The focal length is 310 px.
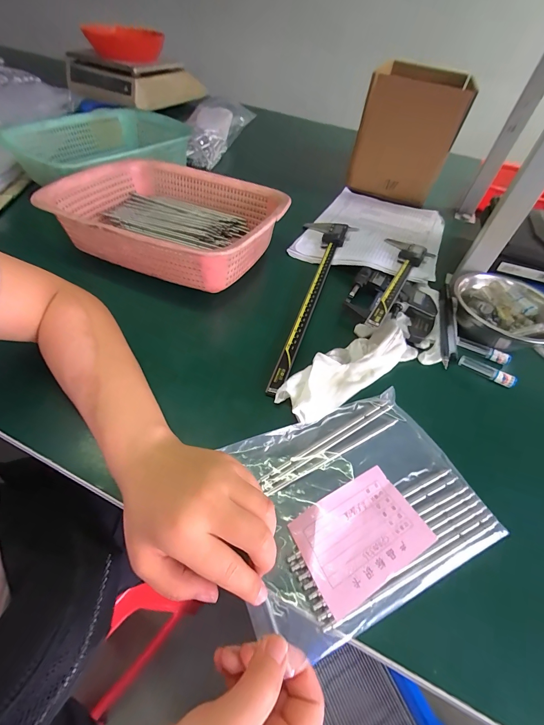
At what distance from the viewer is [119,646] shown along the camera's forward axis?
679mm

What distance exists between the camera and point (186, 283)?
386 millimetres

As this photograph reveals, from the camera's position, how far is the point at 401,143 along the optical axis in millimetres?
625

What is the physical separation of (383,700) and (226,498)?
695 mm

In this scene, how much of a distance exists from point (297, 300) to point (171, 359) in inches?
7.82

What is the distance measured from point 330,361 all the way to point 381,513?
150 mm

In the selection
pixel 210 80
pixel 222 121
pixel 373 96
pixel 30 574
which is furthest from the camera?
pixel 210 80

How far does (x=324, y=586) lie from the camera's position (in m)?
0.210

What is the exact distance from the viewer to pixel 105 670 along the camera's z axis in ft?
2.096

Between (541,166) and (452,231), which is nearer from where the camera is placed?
(541,166)

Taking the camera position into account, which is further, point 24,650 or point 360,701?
point 360,701

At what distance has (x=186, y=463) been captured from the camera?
217 millimetres

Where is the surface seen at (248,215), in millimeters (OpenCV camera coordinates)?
(-36, -229, 481)

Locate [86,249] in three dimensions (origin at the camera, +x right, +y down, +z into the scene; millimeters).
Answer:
(-246, -150, 411)

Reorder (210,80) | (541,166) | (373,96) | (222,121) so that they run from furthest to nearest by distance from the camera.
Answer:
(210,80) > (222,121) > (373,96) > (541,166)

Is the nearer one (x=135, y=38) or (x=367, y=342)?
(x=367, y=342)

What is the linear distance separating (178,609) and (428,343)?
0.688 meters

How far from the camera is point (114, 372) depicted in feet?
0.851

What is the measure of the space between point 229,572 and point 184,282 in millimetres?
313

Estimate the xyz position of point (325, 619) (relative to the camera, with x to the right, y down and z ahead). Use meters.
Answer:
(0.035, 0.166, 0.200)

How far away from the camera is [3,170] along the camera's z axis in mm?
511

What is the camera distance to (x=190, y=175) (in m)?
0.480

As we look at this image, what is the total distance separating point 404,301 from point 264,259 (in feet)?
0.722
